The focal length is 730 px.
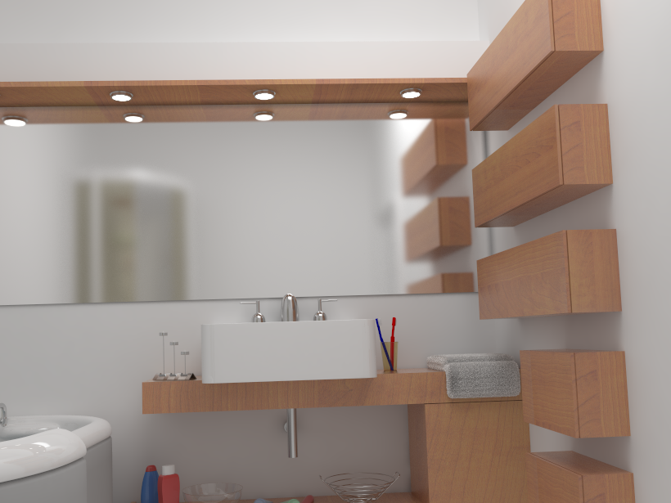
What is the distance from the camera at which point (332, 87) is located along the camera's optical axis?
313 centimetres

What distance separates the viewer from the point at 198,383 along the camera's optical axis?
2801 millimetres

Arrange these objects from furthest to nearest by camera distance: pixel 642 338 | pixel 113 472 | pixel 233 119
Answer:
pixel 233 119 → pixel 113 472 → pixel 642 338

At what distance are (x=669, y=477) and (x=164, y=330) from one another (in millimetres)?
2061

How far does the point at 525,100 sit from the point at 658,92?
30.5 inches

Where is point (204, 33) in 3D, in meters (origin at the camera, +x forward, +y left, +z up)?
(3.34, 0.60, 1.00)

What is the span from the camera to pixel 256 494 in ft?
10.2

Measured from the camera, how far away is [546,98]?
270 centimetres

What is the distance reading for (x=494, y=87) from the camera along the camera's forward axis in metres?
2.76

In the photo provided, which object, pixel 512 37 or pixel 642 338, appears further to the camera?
pixel 512 37

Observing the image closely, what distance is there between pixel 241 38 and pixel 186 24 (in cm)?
26

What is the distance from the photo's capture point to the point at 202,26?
11.0 ft

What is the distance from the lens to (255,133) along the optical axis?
3298 mm

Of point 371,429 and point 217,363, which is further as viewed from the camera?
point 371,429

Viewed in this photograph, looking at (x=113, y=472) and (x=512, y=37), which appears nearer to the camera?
(x=512, y=37)

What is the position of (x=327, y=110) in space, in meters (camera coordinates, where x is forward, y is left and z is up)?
(3.35, 0.04, 0.65)

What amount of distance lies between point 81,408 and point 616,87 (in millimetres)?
2424

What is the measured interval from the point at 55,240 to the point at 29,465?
1764 millimetres

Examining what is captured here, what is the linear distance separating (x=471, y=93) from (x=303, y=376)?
1362mm

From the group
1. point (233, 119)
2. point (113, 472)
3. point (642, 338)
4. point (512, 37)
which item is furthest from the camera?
point (233, 119)

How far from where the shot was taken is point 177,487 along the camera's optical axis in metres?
2.86

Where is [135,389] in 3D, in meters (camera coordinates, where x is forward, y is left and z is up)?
(3.12, 0.87, -0.60)

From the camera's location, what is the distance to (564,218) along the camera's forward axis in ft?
8.39
